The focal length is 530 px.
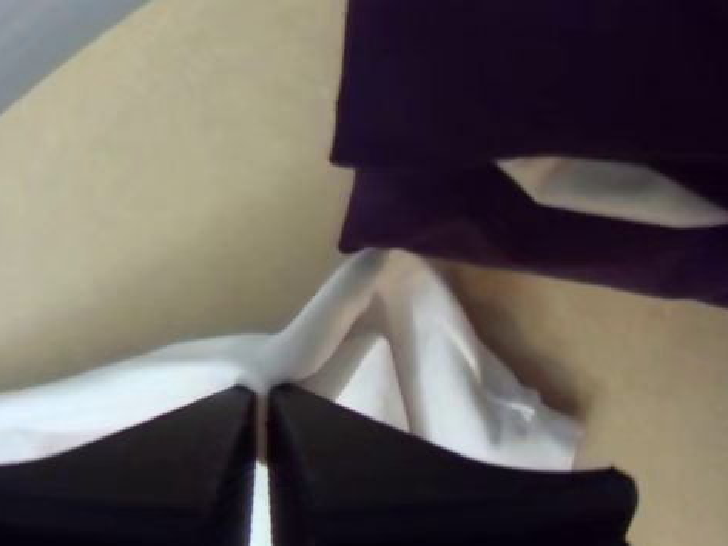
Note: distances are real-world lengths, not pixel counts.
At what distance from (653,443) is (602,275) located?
97 millimetres

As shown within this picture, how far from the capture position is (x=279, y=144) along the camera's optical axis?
0.714ft

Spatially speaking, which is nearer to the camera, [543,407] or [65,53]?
[543,407]

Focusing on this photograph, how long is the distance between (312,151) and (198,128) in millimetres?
57

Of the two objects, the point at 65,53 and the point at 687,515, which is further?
the point at 65,53

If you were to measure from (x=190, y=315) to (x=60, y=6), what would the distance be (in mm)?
308

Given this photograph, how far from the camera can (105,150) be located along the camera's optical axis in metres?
0.241

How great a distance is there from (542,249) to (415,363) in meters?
0.058

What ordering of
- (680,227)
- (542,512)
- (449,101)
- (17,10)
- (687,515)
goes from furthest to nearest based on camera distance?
(17,10) > (687,515) > (680,227) > (449,101) > (542,512)

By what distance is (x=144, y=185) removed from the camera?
0.235 metres

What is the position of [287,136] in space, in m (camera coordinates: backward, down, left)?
(-0.217, -0.058, 0.031)

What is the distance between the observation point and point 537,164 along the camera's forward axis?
0.397 feet

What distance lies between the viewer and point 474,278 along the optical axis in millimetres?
200

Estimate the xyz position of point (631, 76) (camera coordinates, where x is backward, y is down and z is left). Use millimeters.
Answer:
(-72, -30, -44)

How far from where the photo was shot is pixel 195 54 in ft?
0.745

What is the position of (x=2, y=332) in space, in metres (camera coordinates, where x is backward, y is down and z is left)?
(-0.264, 0.038, 0.214)

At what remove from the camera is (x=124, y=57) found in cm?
23.7

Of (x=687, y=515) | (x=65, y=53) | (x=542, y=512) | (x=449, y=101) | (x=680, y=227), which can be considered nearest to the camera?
(x=542, y=512)

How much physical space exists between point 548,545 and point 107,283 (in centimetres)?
24.7

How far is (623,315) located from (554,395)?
0.040 m

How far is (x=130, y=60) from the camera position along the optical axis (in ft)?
0.775

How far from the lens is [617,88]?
7.5 centimetres
